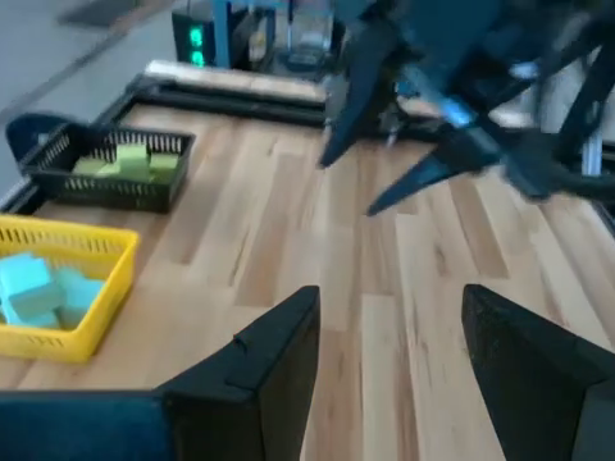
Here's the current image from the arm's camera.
Seen from the wrist camera, the yellow bin located at (92, 249) is offset from the fingertips by 257 mm left.
Measured against the claw, the teal block located at (30, 290) lies left.
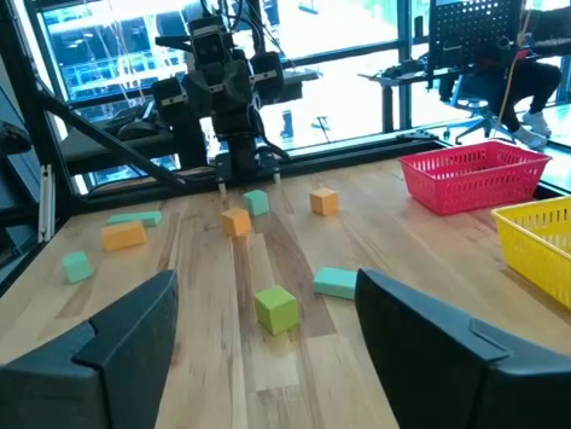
Seen from the wrist camera, the green cube located at (273, 300) is offset from the fingertips by 25 mm right.
Measured against the claw, the yellow bin located at (555, 231) lies right.
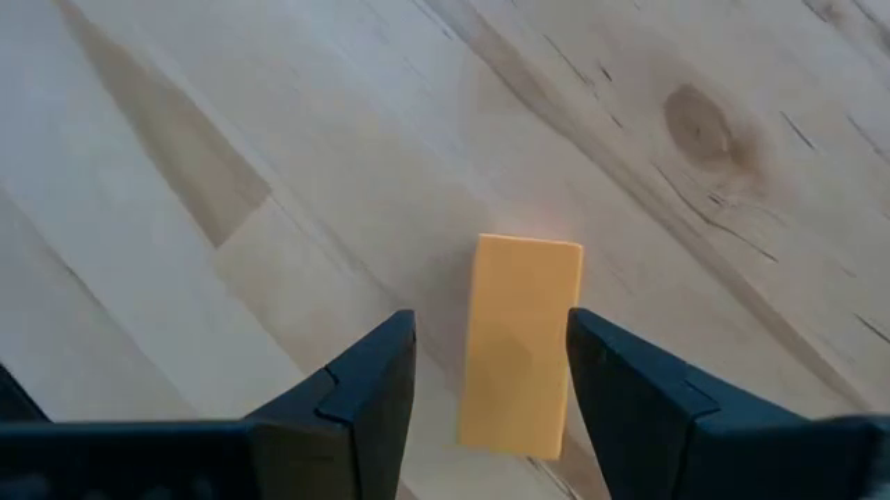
Seen from the wrist camera, the orange block located at (526, 270) is offset from the fingertips by 9 mm right.
